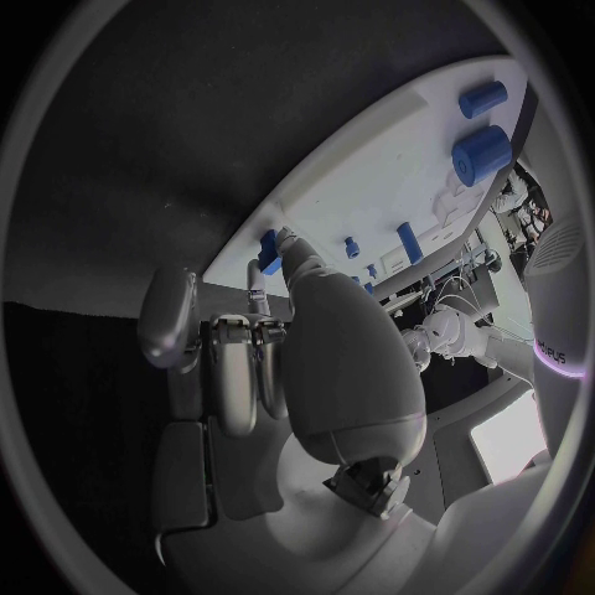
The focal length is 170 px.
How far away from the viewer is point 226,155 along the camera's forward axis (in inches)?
3.05

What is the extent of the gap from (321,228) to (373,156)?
5.9 centimetres

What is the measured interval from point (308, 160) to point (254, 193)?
41mm

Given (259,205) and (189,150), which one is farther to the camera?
(259,205)

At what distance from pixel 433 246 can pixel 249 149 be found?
0.37m

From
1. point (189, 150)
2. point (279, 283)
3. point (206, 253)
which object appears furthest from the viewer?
point (279, 283)

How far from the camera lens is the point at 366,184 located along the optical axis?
96 millimetres

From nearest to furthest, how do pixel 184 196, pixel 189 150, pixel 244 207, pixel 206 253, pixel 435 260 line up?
pixel 189 150, pixel 184 196, pixel 244 207, pixel 206 253, pixel 435 260

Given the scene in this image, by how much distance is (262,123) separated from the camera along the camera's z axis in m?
0.07

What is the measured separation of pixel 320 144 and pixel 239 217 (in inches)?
2.85

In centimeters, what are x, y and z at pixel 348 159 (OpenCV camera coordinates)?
(3.1, -6.1, 7.7)

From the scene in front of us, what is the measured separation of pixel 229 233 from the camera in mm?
131

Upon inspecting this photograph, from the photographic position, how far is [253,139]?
0.247 ft

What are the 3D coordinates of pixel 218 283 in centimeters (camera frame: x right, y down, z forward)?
(-8.3, -1.2, 17.7)

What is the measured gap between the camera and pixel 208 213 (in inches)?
4.19

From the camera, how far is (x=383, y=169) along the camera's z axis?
0.09m

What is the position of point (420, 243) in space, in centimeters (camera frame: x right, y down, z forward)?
(21.7, -7.3, 22.9)

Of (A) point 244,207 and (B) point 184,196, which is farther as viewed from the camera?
(A) point 244,207

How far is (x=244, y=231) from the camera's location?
12.4cm

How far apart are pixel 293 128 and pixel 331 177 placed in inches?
1.27

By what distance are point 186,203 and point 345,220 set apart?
0.387 ft

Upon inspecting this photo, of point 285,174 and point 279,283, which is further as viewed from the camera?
point 279,283

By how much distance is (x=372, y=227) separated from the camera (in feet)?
0.48
